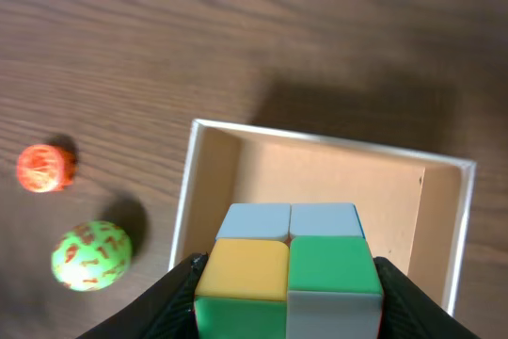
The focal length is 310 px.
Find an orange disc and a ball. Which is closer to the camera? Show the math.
Orange disc: pixel (46, 163), depth ≈ 32.3 cm
Ball: pixel (92, 252), depth ≈ 27.7 cm
Depths: 27.7 < 32.3
Answer: ball
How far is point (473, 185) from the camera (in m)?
0.27
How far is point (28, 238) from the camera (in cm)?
35.4
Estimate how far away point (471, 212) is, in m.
0.27
